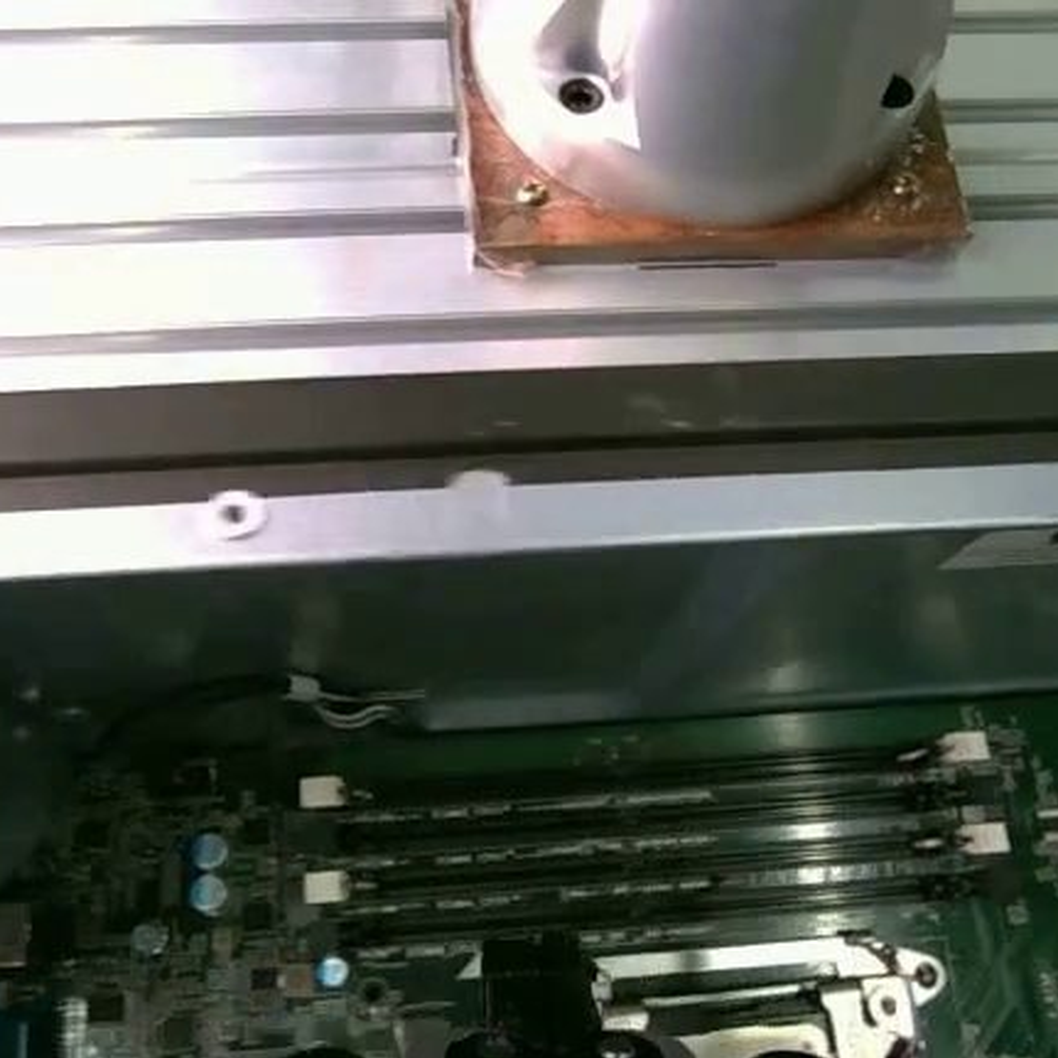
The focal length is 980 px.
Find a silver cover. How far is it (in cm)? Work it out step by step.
Location: (698, 109)
Endpoints: (497, 111), (916, 111)
Apparent size = 916 - 497 = 419 px
True size ~ 12.4 cm
Depth = focal length * true size / apparent size = 980 * 12.4 / 419 = 29.0 cm
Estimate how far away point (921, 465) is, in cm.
9.5
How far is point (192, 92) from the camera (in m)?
0.316
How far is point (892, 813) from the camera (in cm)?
23.1
